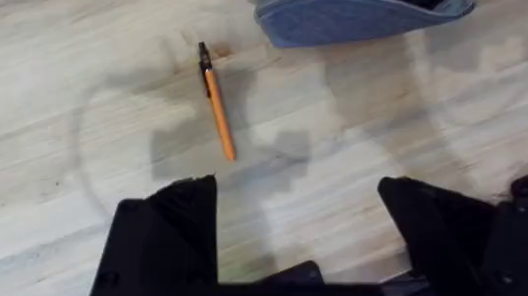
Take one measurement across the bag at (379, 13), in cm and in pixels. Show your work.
Real size ≈ 22.2 cm
Edges: (254, 13), (469, 13)
Size in the image = 469 − 254 = 215 px
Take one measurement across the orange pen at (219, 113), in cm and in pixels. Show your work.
Real size ≈ 14.3 cm
Edges: (200, 43), (232, 159)
Size in the image = √((232 − 200)² + (159 − 43)²) = 120 px
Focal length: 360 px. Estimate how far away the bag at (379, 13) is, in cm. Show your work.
Depth = focal length × real size / size in the image = 360 × 22.2 / 215 = 37.2 cm
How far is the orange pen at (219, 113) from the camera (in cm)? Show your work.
Depth = focal length × real size / size in the image = 360 × 14.3 / 120 = 42.9 cm
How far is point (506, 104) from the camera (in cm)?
48.1
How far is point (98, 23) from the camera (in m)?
0.407
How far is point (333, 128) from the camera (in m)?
0.457
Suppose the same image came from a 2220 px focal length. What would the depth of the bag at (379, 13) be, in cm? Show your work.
Depth = focal length × real size / size in the image = 2220 × 22.2 / 215 = 229.2 cm
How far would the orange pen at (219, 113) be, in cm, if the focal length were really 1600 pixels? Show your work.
Depth = focal length × real size / size in the image = 1600 × 14.3 / 120 = 190.7 cm
